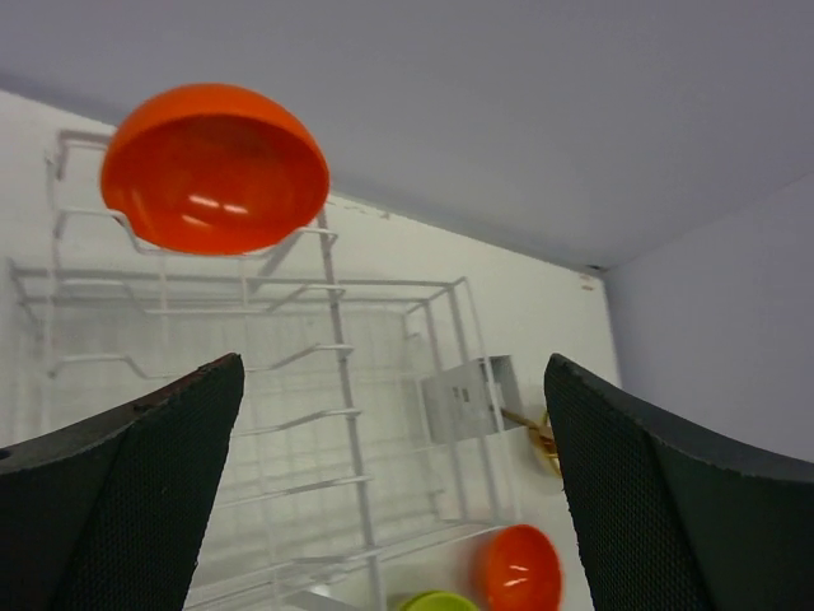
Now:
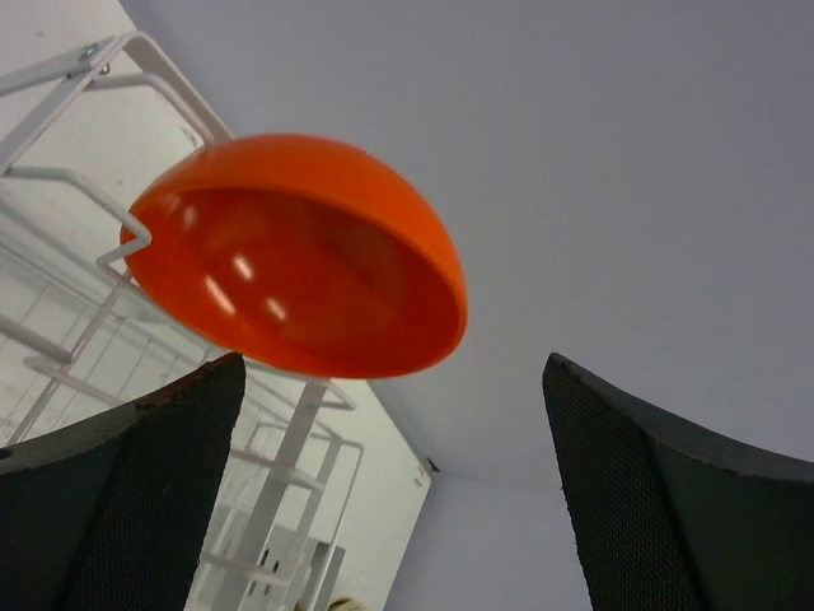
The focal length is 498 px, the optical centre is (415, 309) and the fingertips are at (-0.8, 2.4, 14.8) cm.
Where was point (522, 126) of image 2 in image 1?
out of view
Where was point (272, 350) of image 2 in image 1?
[252, 236]
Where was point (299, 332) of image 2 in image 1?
[257, 213]
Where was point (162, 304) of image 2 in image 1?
[176, 250]
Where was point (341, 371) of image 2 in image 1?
[299, 220]
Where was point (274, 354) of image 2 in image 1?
[255, 238]
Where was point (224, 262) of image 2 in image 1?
[186, 203]
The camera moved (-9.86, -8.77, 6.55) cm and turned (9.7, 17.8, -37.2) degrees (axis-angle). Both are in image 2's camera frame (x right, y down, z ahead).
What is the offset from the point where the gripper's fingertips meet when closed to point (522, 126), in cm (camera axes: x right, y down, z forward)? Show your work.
Same point in image 1: out of view, so can't triangulate
Estimated depth ≈ 35.2 cm
Right of the camera = (x − centre x) × depth ÷ focal length = (522 − 415) × 35.2 ÷ 498 = 7.6 cm
Down from the camera = (y − centre y) × depth ÷ focal length = (126 − 309) × 35.2 ÷ 498 = -12.9 cm
Offset = (right, down, depth) − fingertips = (7.6, -12.9, 35.2) − (-0.8, 2.4, 14.8) = (8.4, -15.3, 20.4) cm
Between the fingers? no
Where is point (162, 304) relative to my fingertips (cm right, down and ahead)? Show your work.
Same point in image 1: (176, 250)
Lens distortion: small
Corrected for the turn = (176, 250) rotated by (-9.7, -17.8, 37.2) degrees = (50, 117)
Disparity in y = 117 − 304 = -187 px
Pixels from centre = 117 − 309 = -192 px
Depth = (focal length × move down − pixels from centre × move ahead) ÷ disparity = (498 × (-8.77) − (-192) × 6.55) ÷ (-187) = (-4367.46 − (-1257.6)) ÷ (-187) = -3109.86 ÷ (-187) = 16.6 cm
Right of the camera = (x − centre x) × depth ÷ focal length = (162 − 415) × 16.6 ÷ 498 = -8.4 cm
Down from the camera = (y − centre y) × depth ÷ focal length = (304 − 309) × 16.6 ÷ 498 = -0.2 cm
Offset = (right, down, depth) − fingertips = (-8.4, -0.2, 16.6) − (-0.8, 2.4, 14.8) = (-7.6, -2.6, 1.8) cm
Between the fingers? no
